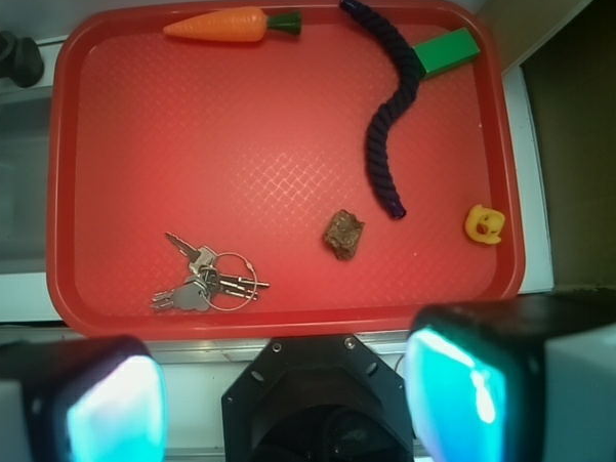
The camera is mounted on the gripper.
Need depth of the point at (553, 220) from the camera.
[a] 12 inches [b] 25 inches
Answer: [a]
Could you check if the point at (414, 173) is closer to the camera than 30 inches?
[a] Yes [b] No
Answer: [a]
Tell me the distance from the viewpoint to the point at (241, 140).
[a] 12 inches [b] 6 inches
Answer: [a]
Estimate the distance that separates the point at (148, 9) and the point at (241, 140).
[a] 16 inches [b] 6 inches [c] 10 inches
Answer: [b]
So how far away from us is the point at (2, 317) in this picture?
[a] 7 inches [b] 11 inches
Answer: [b]
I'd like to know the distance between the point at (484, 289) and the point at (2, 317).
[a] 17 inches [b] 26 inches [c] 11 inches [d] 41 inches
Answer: [a]
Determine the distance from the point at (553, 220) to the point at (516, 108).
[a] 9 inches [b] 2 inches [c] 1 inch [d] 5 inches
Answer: [d]
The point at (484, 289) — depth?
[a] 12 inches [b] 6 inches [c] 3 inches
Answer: [a]
